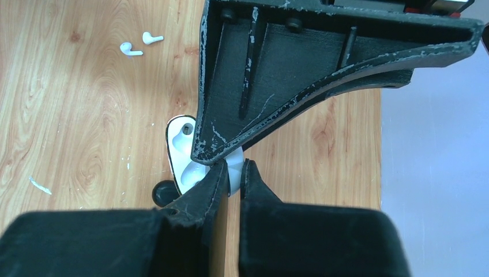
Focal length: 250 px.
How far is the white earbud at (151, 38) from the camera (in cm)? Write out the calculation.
Physical size ≈ 3.1 cm
Edges: (142, 38), (163, 38)
Apparent size = 163 − 142 = 21 px
Depth = focal length × physical size ÷ apparent size = 250 × 3.1 ÷ 21 = 36.9 cm
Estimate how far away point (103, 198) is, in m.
0.341
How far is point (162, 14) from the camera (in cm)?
40.0
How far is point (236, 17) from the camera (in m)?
0.114
